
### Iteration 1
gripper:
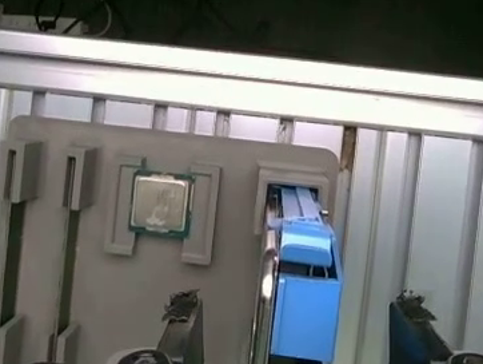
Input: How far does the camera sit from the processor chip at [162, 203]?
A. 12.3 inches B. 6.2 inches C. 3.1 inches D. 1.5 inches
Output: A.

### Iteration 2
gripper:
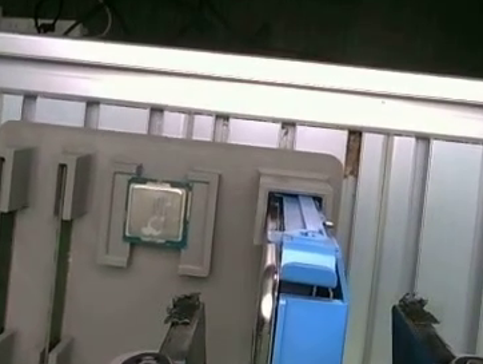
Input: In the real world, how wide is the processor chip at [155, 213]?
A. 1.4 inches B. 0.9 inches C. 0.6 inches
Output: A.

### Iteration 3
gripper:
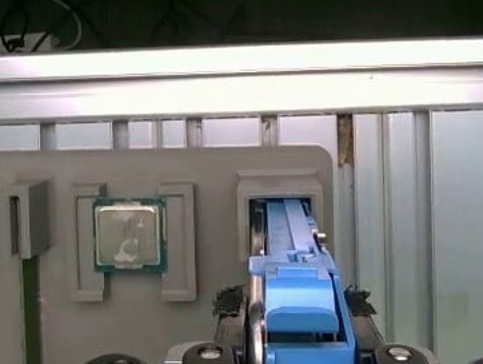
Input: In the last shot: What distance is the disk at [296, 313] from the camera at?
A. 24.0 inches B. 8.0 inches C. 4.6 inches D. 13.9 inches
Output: C.
